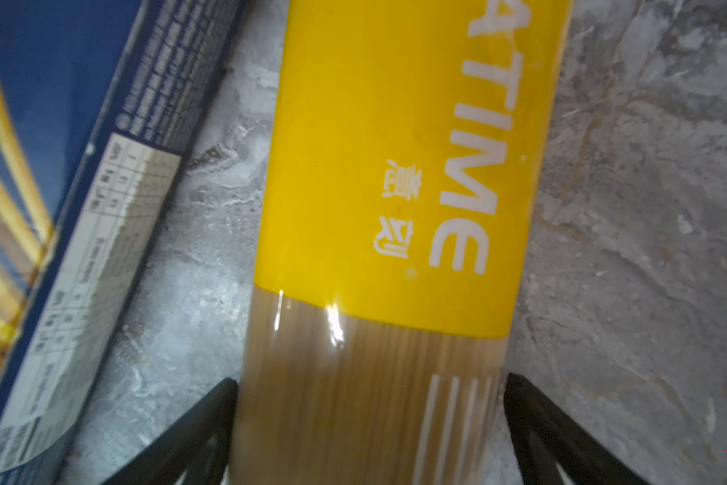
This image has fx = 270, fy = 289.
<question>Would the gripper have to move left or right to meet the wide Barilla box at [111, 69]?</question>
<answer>left</answer>
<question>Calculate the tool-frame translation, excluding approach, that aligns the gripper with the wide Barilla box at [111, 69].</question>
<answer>6.0 centimetres left, then 9.2 centimetres up</answer>
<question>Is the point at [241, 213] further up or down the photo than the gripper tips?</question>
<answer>up</answer>
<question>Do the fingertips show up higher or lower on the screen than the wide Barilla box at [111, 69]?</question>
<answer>lower</answer>
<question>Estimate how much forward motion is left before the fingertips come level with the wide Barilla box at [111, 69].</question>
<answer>1.3 centimetres</answer>
